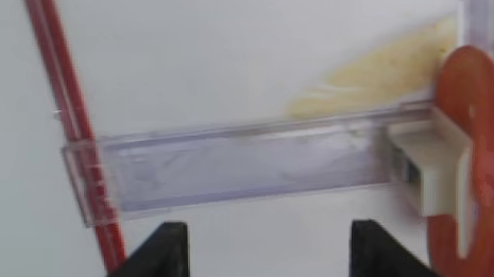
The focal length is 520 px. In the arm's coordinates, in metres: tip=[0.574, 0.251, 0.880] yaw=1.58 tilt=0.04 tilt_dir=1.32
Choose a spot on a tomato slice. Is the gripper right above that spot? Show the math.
Tomato slice: pixel (470, 88)
Going straight down, the gripper lands at: (256, 112)
Offset right in the picture ≈ 0.073 m
Offset up in the picture ≈ 0.019 m
Picture right, in the arm's axes = (cos(yaw), sin(yaw)) = (cos(1.58), sin(1.58)) = (-0.009, 1.000)
Picture up, in the arm's axes = (-sin(yaw), cos(yaw)) = (-1.000, -0.009)
Move = offset right * picture right + offset up * picture up = 0.073 * (-0.009, 1.000) + 0.019 * (-1.000, -0.009) = (-0.020, 0.073) m
New position = tip + move = (0.574, 0.251) + (-0.020, 0.073) = (0.554, 0.324) m
Length of the move = sqrt((-0.020)^2 + 0.073^2) = 0.076 m
Lined up (within 0.02 m)? 0.076 >= 0.02, so no
